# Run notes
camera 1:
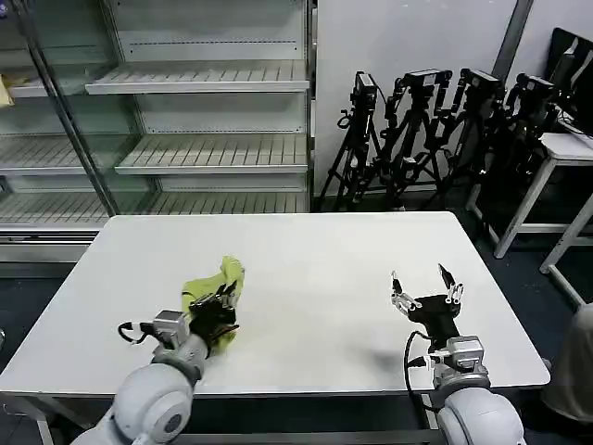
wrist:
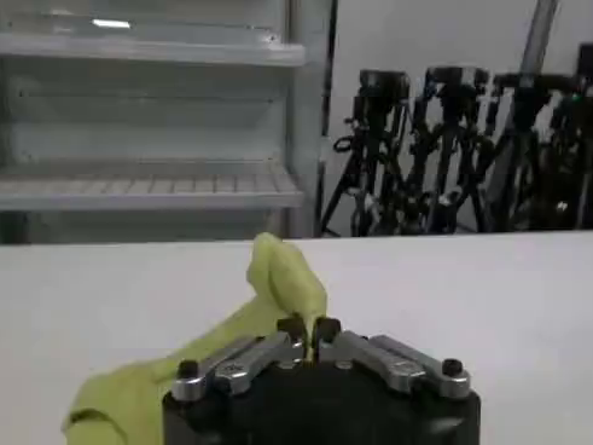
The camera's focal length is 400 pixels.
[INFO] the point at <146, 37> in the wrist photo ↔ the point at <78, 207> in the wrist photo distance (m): 0.59
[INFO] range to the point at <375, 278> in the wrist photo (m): 0.55
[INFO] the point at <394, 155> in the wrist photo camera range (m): 1.14
